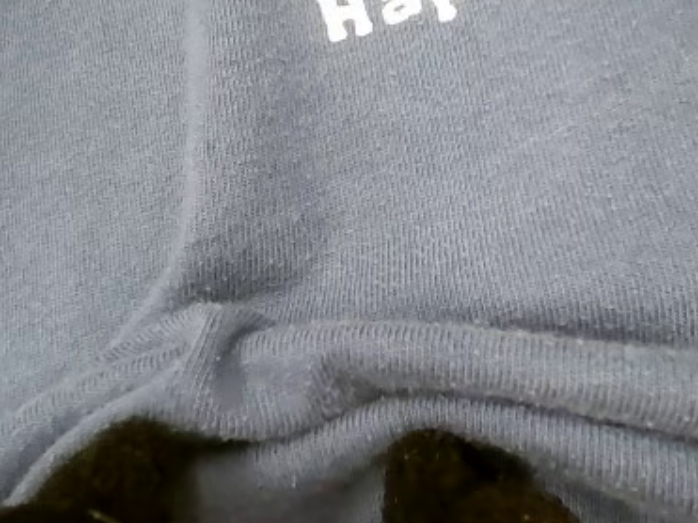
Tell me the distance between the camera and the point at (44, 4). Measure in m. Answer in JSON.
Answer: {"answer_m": 0.115}
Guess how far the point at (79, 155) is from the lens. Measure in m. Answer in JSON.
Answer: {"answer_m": 0.107}
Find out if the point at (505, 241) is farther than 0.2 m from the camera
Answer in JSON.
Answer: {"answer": false}
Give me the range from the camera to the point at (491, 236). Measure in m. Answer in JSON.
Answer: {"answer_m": 0.089}
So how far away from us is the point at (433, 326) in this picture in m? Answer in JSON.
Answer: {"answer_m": 0.088}
